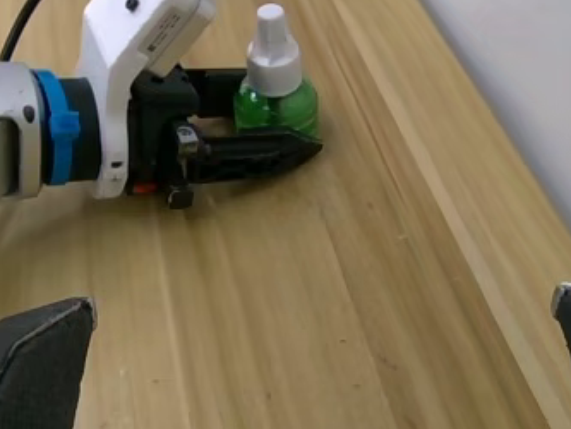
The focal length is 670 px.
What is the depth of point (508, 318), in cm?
30.1
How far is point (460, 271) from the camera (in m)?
0.317
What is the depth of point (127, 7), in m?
0.286
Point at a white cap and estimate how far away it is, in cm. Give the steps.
Position in the image: (276, 74)
Opposite edges: (275, 4), (275, 96)
Size in pixels = 96 − 4 = 92 px
Physical size ≈ 4.5 cm
Depth = focal length × physical size ÷ size in pixels = 670 × 4.5 ÷ 92 = 32.8 cm
